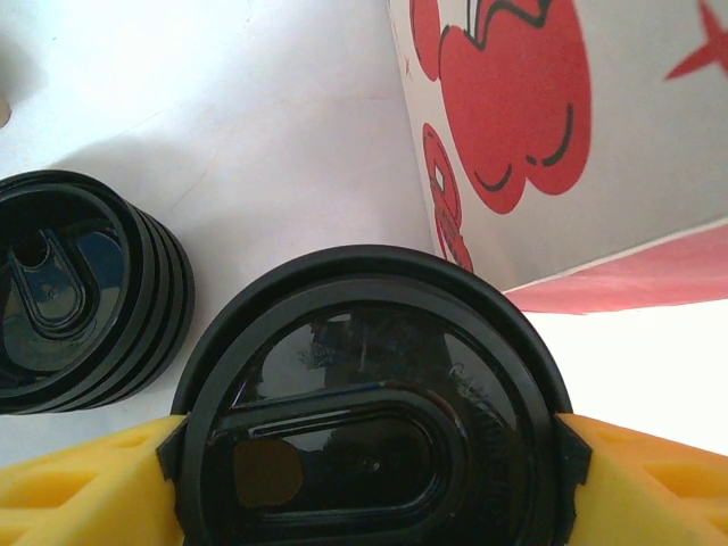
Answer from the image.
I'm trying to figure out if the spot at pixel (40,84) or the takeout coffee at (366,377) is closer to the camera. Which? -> takeout coffee at (366,377)
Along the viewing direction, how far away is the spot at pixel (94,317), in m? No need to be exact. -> 0.17
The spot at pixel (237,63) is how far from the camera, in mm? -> 227
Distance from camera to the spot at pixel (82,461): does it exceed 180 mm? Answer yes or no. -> No
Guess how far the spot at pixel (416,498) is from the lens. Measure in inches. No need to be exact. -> 3
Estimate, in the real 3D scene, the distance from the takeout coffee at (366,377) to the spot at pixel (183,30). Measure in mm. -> 227
